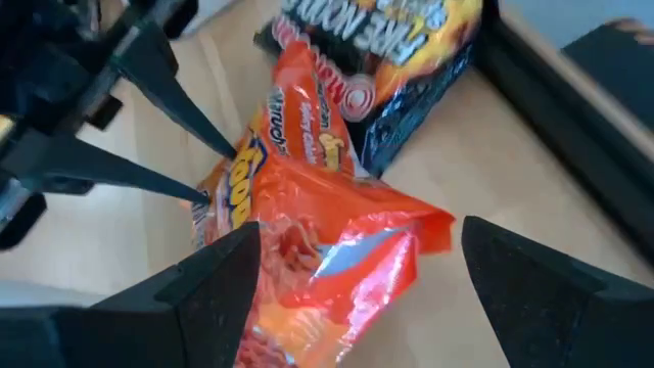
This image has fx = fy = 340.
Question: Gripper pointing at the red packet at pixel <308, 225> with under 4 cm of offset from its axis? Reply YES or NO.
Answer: YES

